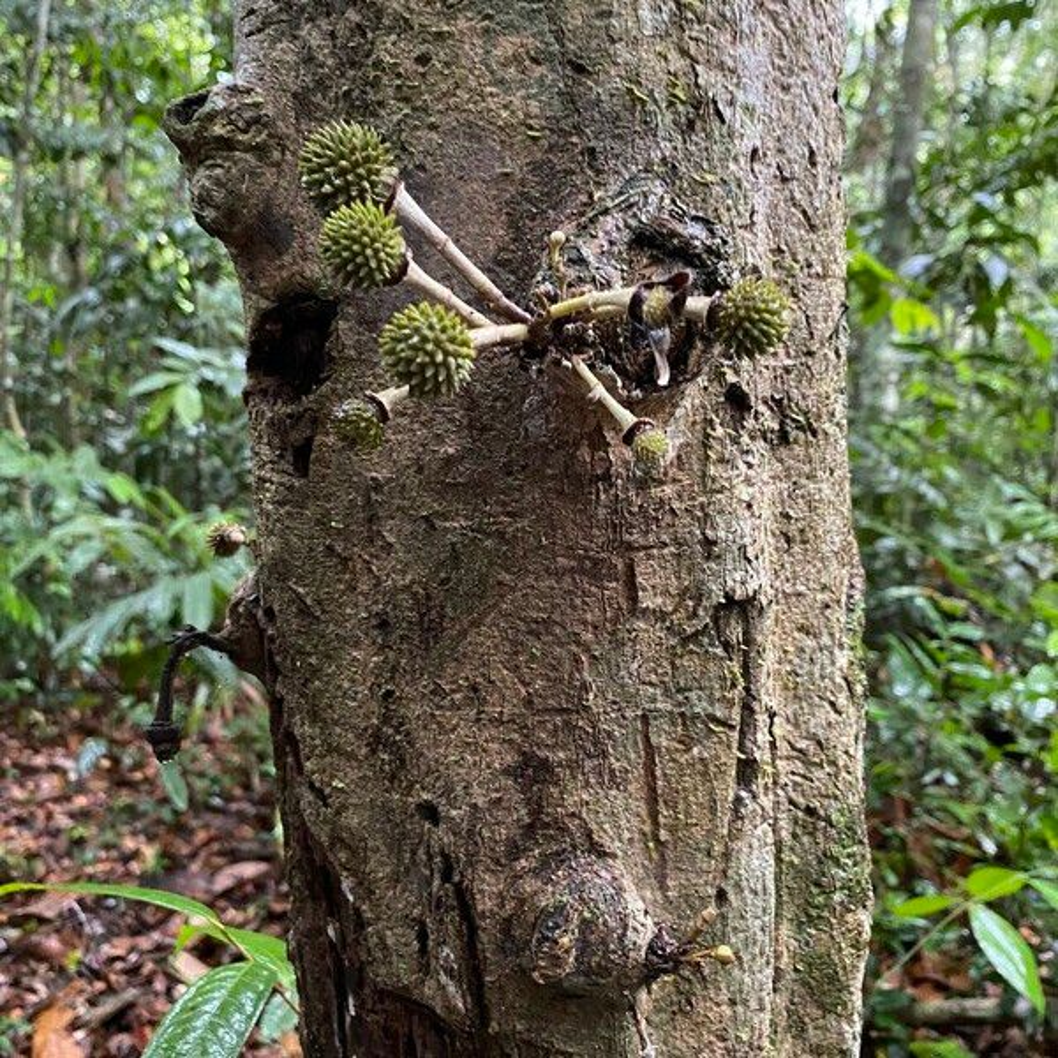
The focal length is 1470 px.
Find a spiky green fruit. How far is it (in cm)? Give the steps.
Location: (346, 166)
Edge pixels: (300, 164), (395, 168)
Size in the image = sqrt((395 - 300)^2 + (168 - 164)^2) = 95 px
Real size: about 3.6 cm
Distance from the camera = focal length * real size / size in the image = 1470 * 3.6 / 95 = 55.7 cm
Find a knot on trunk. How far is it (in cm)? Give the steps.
Location: (230, 159)
Edge pixels: (210, 89), (249, 240)
Size in the image = sqrt((249 - 210)^2 + (240 - 89)^2) = 156 px
Real size: about 6.7 cm
Distance from the camera = focal length * real size / size in the image = 1470 * 6.7 / 156 = 63.1 cm
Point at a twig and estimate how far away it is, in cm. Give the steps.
Location: (454, 254)
Edge pixels: (394, 193), (522, 321)
Size in the image = sqrt((522 - 394)^2 + (321 - 193)^2) = 181 px
Real size: about 7.0 cm
Distance from the camera = focal length * real size / size in the image = 1470 * 7.0 / 181 = 56.9 cm
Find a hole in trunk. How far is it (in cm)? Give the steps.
Location: (291, 344)
Edge pixels: (277, 395), (312, 297)
Size in the image = sqrt((312 - 277)^2 + (395 - 297)^2) = 104 px
Real size: about 4.8 cm
Distance from the camera = focal length * real size / size in the image = 1470 * 4.8 / 104 = 67.8 cm
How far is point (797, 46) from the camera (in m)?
0.71
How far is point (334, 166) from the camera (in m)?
0.56
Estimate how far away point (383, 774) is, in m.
0.65
